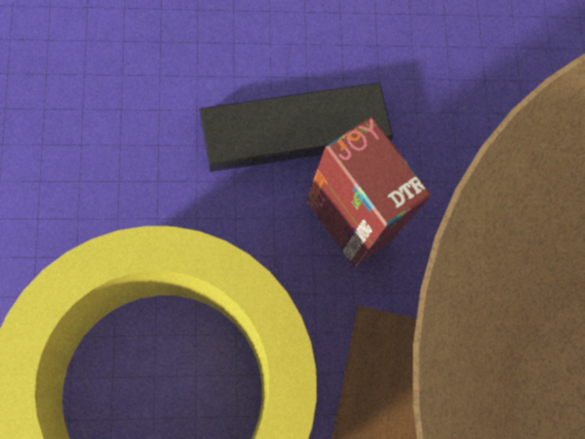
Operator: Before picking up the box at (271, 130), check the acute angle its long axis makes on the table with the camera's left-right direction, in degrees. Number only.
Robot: 11
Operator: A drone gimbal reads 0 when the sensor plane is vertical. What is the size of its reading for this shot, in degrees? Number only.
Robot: 74
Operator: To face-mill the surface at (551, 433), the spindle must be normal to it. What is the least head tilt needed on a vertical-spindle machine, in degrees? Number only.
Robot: 0
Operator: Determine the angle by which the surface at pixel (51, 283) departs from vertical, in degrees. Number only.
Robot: 90
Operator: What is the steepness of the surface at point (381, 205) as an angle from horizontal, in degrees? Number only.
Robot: 0
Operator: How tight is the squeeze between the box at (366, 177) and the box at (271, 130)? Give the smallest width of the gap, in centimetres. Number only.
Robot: 1.1
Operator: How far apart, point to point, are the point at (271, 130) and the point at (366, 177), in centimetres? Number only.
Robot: 7.4
